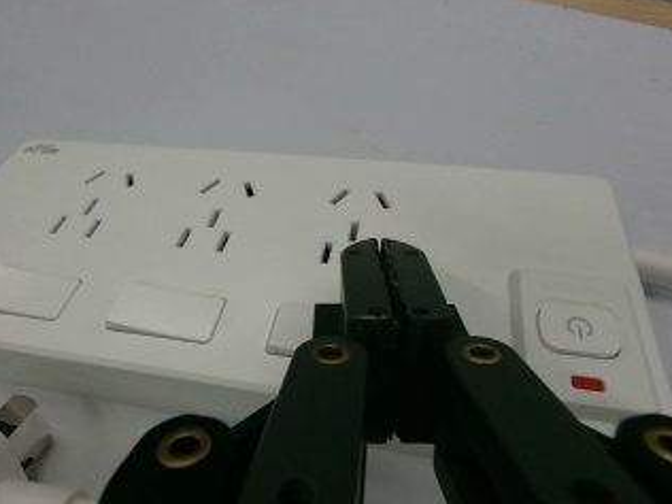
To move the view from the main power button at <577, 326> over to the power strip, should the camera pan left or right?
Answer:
left
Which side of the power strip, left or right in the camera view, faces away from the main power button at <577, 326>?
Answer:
left
